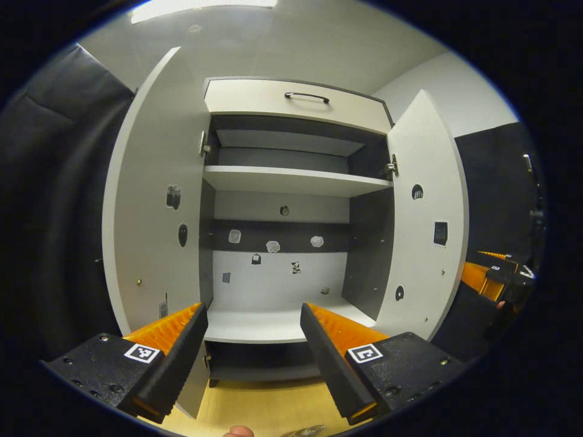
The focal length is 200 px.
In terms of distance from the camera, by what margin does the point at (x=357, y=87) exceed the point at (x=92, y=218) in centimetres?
80.1
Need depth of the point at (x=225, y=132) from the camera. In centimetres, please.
48.3
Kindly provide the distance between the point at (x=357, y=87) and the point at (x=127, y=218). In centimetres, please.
176.1
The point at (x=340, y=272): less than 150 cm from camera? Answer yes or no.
yes
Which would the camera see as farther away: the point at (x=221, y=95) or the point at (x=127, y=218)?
point at (x=221, y=95)
